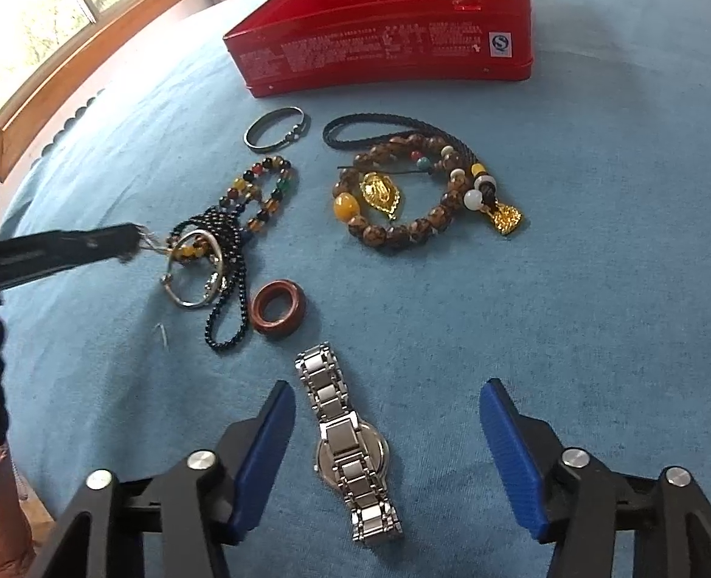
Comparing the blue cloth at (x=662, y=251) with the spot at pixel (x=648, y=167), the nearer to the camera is the blue cloth at (x=662, y=251).
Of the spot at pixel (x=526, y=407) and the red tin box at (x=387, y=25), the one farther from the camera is the red tin box at (x=387, y=25).
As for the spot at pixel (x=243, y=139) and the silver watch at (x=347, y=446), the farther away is the spot at pixel (x=243, y=139).
